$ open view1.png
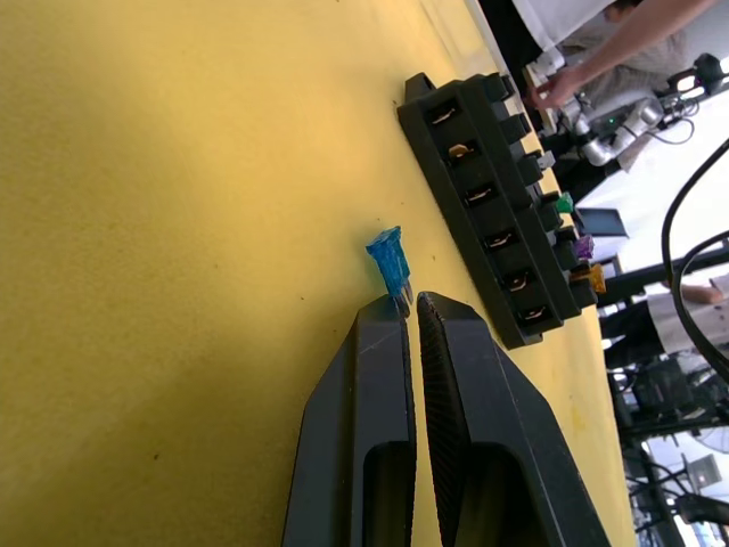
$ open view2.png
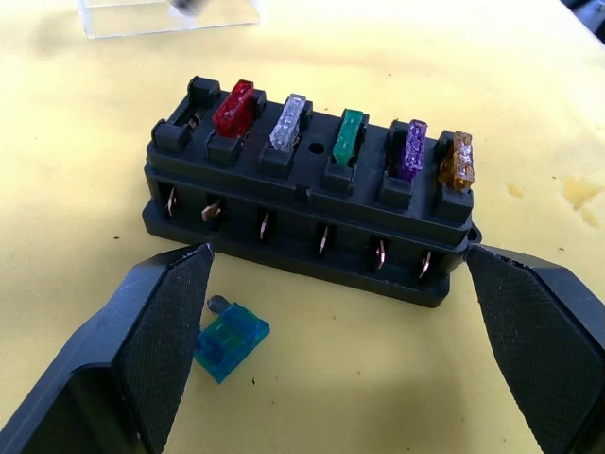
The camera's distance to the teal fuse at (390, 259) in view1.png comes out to 10.6 centimetres.
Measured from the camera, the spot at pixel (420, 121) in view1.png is 15.0 centimetres away.
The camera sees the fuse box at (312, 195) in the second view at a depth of 10.2 centimetres.
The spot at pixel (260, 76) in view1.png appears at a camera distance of 10.2 centimetres.
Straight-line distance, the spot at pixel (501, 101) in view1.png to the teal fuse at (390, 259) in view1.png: 8.6 centimetres.
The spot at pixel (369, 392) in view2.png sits 9.8 centimetres from the camera.
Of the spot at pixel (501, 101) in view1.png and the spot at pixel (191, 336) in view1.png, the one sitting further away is the spot at pixel (501, 101) in view1.png.
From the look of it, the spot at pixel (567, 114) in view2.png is 18.7 centimetres from the camera.
